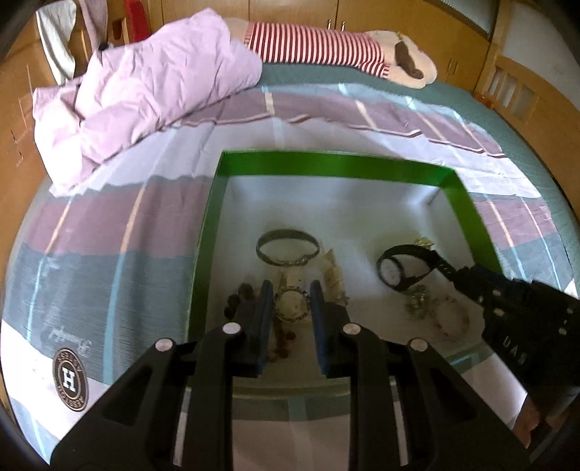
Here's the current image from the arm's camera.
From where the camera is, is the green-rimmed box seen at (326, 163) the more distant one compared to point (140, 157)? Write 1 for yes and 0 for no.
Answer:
0
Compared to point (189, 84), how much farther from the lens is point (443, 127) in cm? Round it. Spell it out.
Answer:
twelve centimetres
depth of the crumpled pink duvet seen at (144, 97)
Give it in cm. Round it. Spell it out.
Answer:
twenty-nine centimetres
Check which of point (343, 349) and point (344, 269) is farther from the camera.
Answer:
point (344, 269)
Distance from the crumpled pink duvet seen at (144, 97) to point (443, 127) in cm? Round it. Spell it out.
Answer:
seventy centimetres
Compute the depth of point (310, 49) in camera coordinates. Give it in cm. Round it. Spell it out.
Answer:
sixty centimetres
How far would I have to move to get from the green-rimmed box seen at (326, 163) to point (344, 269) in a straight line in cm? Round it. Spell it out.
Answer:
eleven centimetres
